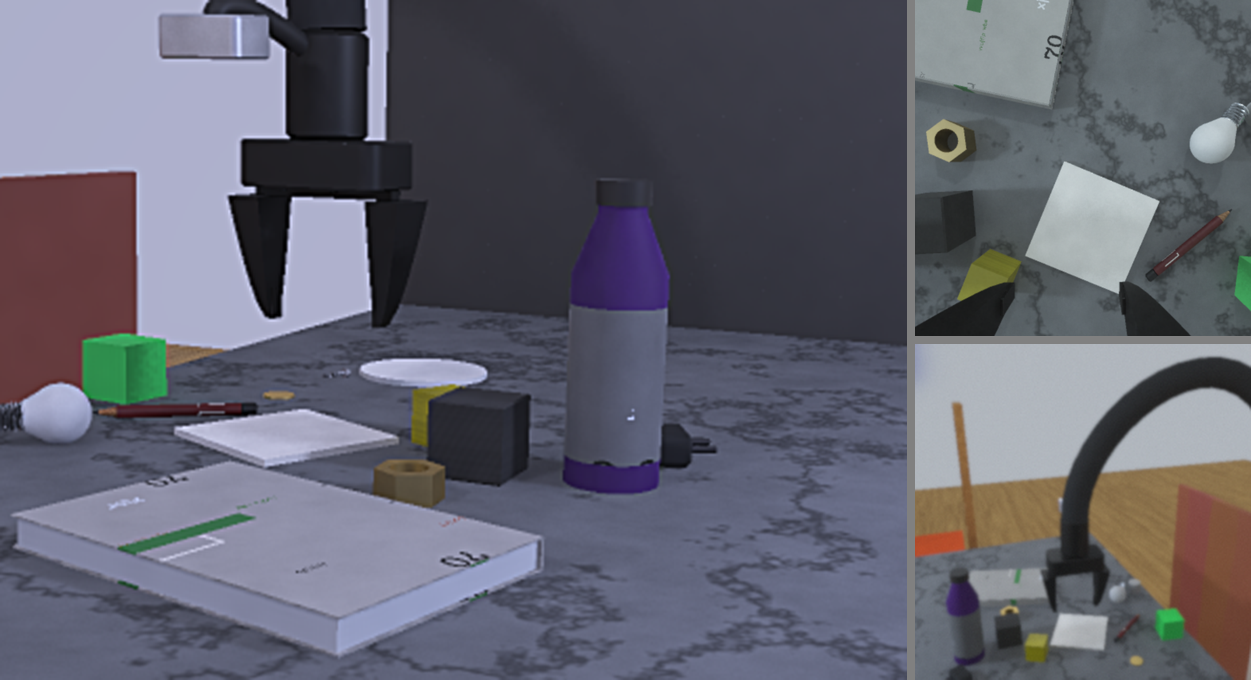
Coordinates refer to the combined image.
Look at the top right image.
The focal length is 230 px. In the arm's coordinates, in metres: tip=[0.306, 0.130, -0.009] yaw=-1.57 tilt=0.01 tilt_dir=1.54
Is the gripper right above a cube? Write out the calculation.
Cube: at (930, 222)
Spot straight below the gripper: (1077, 251)
Offset right in the picture ≈ -0.107 m
Offset up in the picture ≈ 0.036 m
Picture right, in the arm's axes = (cos(yaw), sin(yaw)) = (cos(-1.57), sin(-1.57)) = (0.001, -1.000)
Picture up, in the arm's axes = (-sin(yaw), cos(yaw)) = (1.000, 0.001)
Move = offset right × picture right + offset up × picture up = -0.107 × (0.001, -1.000) + 0.036 × (1.000, 0.001) = (0.036, 0.107) m
Target = tip + move = (0.306, 0.130) + (0.036, 0.107) = (0.342, 0.237) m
Distance to move = √(0.036² + 0.107²) = 0.113 m
Lined up (within 0.02 m)? 0.113 ≥ 0.02, so no
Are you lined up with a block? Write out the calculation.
Block: at (989, 272)
Spot straight below the gripper: (1077, 251)
Offset right in the picture ≈ -0.068 m
Offset up in the picture ≈ -0.008 m
Picture right, in the arm's axes = (cos(yaw), sin(yaw)) = (cos(-1.57), sin(-1.57)) = (0.001, -1.000)
Picture up, in the arm's axes = (-sin(yaw), cos(yaw)) = (1.000, 0.001)
Move = offset right × picture right + offset up × picture up = -0.068 × (0.001, -1.000) + (-0.008) × (1.000, 0.001) = (-0.008, 0.068) m
Target = tip + move = (0.306, 0.130) + (-0.008, 0.068) = (0.298, 0.198) m
Distance to move = √((-0.008)² + 0.068²) = 0.068 m
Lined up (within 0.02 m)? 0.068 ≥ 0.02, so no
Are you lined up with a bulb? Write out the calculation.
Bulb: at (1217, 135)
Spot straight below the gripper: (1077, 251)
Offset right in the picture ≈ 0.114 m
Offset up in the picture ≈ 0.105 m
Picture right, in the arm's axes = (cos(yaw), sin(yaw)) = (cos(-1.57), sin(-1.57)) = (0.001, -1.000)
Picture up, in the arm's axes = (-sin(yaw), cos(yaw)) = (1.000, 0.001)
Move = offset right × picture right + offset up × picture up = 0.114 × (0.001, -1.000) + 0.105 × (1.000, 0.001) = (0.105, -0.114) m
Target = tip + move = (0.306, 0.130) + (0.105, -0.114) = (0.411, 0.016) m
Distance to move = √(0.105² + (-0.114)²) = 0.155 m
Lined up (within 0.02 m)? 0.155 ≥ 0.02, so no
